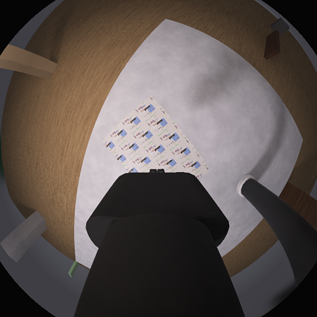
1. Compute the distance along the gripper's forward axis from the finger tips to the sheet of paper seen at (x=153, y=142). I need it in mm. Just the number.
184
